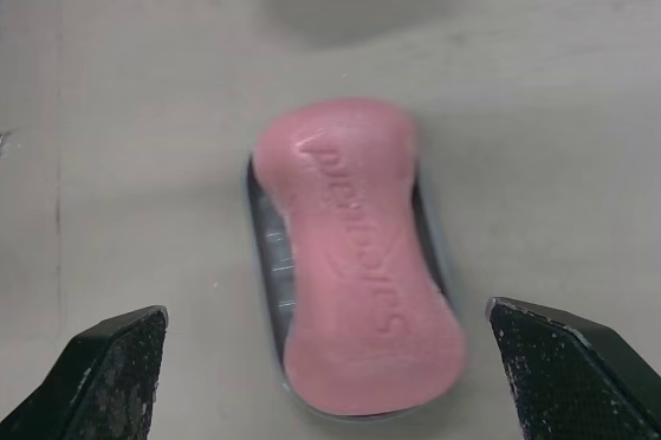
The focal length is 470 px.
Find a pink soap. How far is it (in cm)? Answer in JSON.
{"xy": [375, 345], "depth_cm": 11.9}
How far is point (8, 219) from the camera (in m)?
0.167
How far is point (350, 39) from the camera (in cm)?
16.8
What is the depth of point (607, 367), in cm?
6.6
